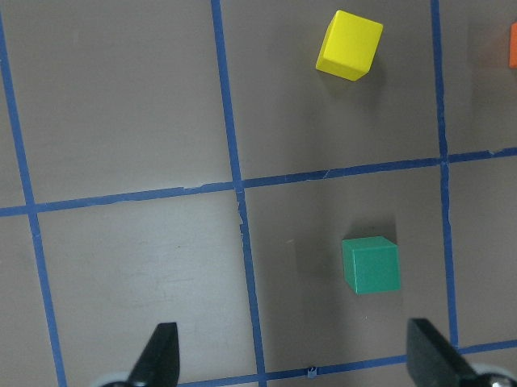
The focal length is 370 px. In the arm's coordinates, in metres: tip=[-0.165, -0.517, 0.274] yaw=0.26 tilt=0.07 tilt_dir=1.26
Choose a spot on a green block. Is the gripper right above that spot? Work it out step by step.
Green block: at (370, 258)
Where the gripper would land: (264, 230)
Offset right in the image ≈ 0.108 m
Offset up in the image ≈ -0.025 m
Image right, in the arm's axes = (cos(yaw), sin(yaw)) = (cos(0.26), sin(0.26)) = (0.966, 0.257)
Image up, in the arm's axes = (-sin(yaw), cos(yaw)) = (-0.257, 0.966)
Move = offset right × image right + offset up × image up = 0.108 × (0.966, 0.257) + (-0.025) × (-0.257, 0.966) = (0.111, 0.004) m
New position = tip + move = (-0.165, -0.517) + (0.111, 0.004) = (-0.054, -0.513) m
Length of the move = √(0.111² + 0.004²) = 0.111 m
Lined up (within 0.02 m)? 0.111 ≥ 0.02, so no
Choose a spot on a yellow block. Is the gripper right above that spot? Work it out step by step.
Yellow block: at (352, 36)
Where the gripper would land: (264, 230)
Offset right in the image ≈ 0.089 m
Offset up in the image ≈ 0.201 m
Image right, in the arm's axes = (cos(yaw), sin(yaw)) = (cos(0.26), sin(0.26)) = (0.966, 0.257)
Image up, in the arm's axes = (-sin(yaw), cos(yaw)) = (-0.257, 0.966)
Move = offset right × image right + offset up × image up = 0.089 × (0.966, 0.257) + 0.201 × (-0.257, 0.966) = (0.034, 0.217) m
New position = tip + move = (-0.165, -0.517) + (0.034, 0.217) = (-0.131, -0.300) m
Length of the move = √(0.034² + 0.217²) = 0.220 m
Lined up (within 0.02 m)? 0.220 ≥ 0.02, so no
